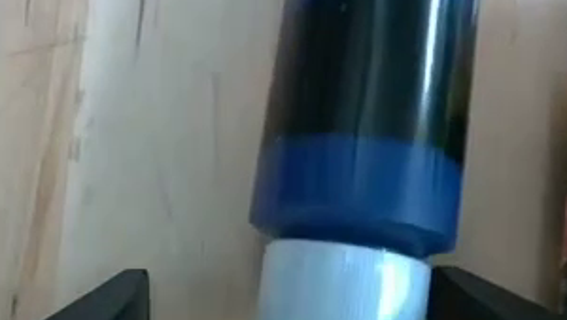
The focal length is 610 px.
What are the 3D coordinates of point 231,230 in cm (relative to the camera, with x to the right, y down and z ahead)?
(-1.0, 1.3, 11.7)

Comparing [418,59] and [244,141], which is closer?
[418,59]

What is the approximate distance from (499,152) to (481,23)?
1.11 inches

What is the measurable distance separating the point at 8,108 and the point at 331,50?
0.067m

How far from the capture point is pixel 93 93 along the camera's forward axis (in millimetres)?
122

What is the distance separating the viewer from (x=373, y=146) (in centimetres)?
9.0

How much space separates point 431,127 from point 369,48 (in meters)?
0.015

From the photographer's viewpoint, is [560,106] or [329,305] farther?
[560,106]

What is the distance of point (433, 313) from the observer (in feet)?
0.354

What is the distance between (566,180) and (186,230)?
7.6cm

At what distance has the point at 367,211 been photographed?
0.088m

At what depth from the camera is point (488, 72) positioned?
13.1 cm

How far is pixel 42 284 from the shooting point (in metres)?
0.111

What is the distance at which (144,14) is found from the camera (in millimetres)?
128

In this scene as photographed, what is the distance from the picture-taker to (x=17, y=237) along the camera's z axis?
0.371 ft

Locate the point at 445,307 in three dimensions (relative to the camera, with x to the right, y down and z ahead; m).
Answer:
(0.026, 0.024, 0.100)

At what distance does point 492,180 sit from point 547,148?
1.4cm

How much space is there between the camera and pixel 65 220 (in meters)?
0.115

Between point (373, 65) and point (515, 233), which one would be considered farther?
point (515, 233)

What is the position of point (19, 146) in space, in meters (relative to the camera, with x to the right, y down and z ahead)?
(-0.052, -0.003, 0.118)
